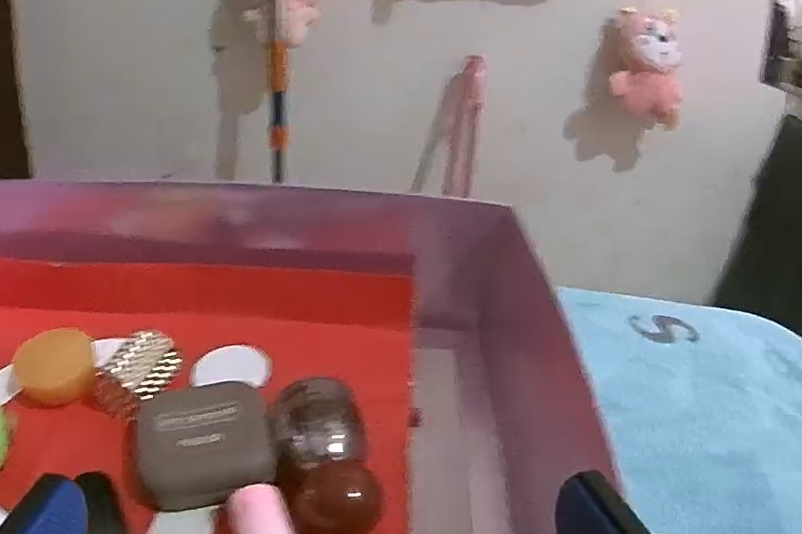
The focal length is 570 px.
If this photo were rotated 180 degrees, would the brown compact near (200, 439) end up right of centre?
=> Yes.
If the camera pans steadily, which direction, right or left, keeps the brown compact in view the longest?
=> Left.
